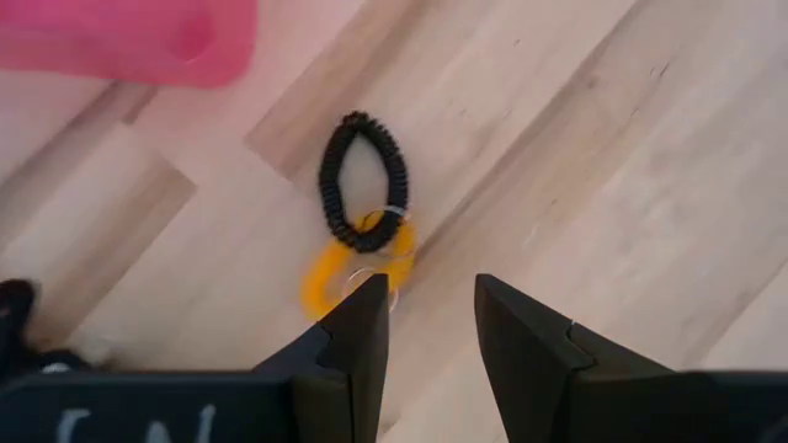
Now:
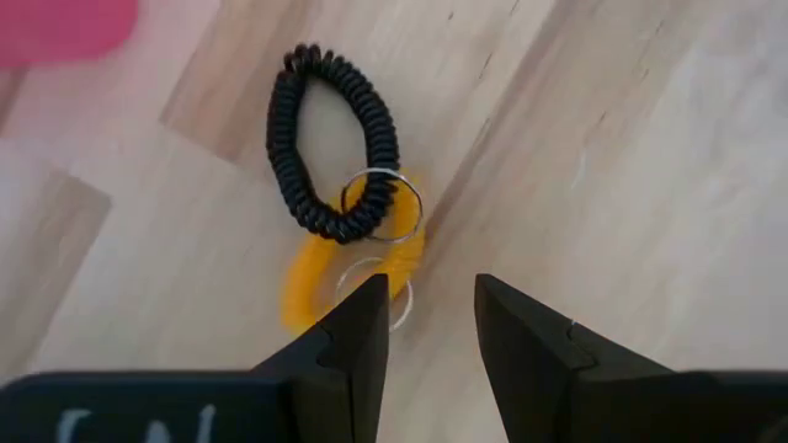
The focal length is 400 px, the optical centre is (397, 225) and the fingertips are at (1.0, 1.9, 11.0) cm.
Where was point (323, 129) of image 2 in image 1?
[358, 171]
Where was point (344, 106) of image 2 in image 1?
[377, 158]
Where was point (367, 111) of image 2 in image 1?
[393, 167]
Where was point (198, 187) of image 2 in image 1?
[261, 193]
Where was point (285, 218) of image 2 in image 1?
[317, 226]
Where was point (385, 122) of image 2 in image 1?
[403, 177]
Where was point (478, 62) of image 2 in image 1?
[476, 147]
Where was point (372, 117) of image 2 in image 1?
[395, 172]
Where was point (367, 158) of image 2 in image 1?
[387, 198]
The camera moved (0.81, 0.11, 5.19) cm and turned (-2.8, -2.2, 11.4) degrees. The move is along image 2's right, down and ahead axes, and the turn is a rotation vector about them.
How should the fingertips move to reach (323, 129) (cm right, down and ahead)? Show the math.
Match in image 1: (358, 171)
Lens distortion: small
Corrected for the turn = (358, 171) rotated by (2.8, 2.2, -11.4) degrees = (361, 159)
Parallax in x = 361 - 323 = 38 px
Pixels from centre = 361 - 397 = -36 px
Depth = (focal length × move right - pixels from centre × move ahead) / parallax = (400 × 0.81 - (-36) × 5.19) / 38 = (324 - (-186.84)) / 38 = 510.84 / 38 = 13.4 cm
Right of the camera = (x - centre x) × depth / focal length = (323 - 397) × 13.4 / 400 = -2.5 cm
Down from the camera = (y - centre y) × depth / focal length = (129 - 225) × 13.4 / 400 = -3.2 cm
Offset = (right, down, depth) - fingertips = (-2.5, -3.2, 13.4) - (1.0, 1.9, 11.0) = (-3.5, -5.1, 2.4) cm
Between the fingers? no
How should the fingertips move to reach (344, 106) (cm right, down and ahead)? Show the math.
Match in image 1: (377, 158)
Lens distortion: small
Corrected for the turn = (377, 158) rotated by (2.8, 2.2, -11.4) degrees = (377, 142)
Parallax in y = 142 - 106 = 36 px
Pixels from centre = 142 - 225 = -83 px
Depth = (focal length × move down - pixels from centre × move ahead) / parallax = (400 × 0.11 - (-83) × 5.19) / 36 = (44 - (-430.77)) / 36 = 474.77 / 36 = 13.2 cm
Right of the camera = (x - centre x) × depth / focal length = (344 - 397) × 13.2 / 400 = -1.7 cm
Down from the camera = (y - centre y) × depth / focal length = (106 - 225) × 13.2 / 400 = -3.9 cm
Offset = (right, down, depth) - fingertips = (-1.7, -3.9, 13.2) - (1.0, 1.9, 11.0) = (-2.7, -5.8, 2.2) cm
Between the fingers? no
